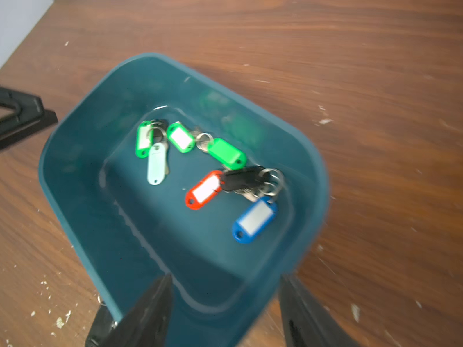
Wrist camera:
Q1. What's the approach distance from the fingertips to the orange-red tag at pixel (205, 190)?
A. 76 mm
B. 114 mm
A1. B

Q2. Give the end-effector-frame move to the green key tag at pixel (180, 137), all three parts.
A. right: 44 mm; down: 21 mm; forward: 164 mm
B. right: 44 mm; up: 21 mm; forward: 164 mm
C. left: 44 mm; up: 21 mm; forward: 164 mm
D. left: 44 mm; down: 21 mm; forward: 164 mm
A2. C

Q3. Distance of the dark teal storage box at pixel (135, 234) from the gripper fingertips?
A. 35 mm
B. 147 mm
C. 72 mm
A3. B

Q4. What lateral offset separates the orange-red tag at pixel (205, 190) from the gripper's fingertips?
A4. Left: 12 mm

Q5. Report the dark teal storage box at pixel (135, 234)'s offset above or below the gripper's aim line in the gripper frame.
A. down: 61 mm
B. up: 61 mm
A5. A

